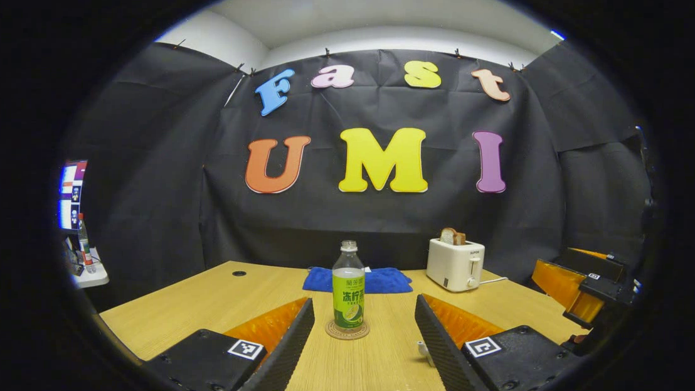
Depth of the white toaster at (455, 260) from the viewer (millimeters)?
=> It's about 487 mm away.
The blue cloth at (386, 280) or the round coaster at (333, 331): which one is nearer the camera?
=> Pretty sure it's the round coaster.
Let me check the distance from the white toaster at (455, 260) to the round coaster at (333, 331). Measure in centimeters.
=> My estimate is 36.7 cm.
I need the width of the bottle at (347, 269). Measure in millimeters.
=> The bottle at (347, 269): about 52 mm.
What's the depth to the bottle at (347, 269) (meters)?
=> Somewhere near 0.314 m.
